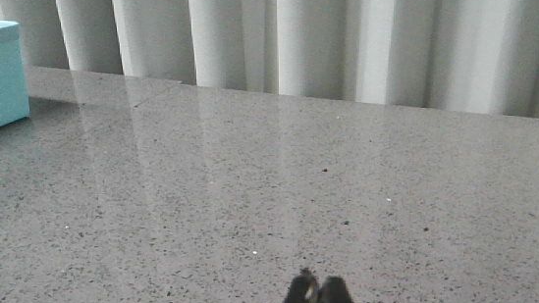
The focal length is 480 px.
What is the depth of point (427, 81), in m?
0.631
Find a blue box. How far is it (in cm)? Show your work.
Position in the image: (11, 71)
Opposite edges: (15, 21), (15, 121)
Span in pixels = 121 - 21 = 100 px
Physical span ≈ 10.7 cm
Depth = focal length × physical span / span in pixels = 480 × 10.7 / 100 = 51.4 cm
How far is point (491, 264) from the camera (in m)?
0.327
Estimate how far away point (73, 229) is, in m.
0.354
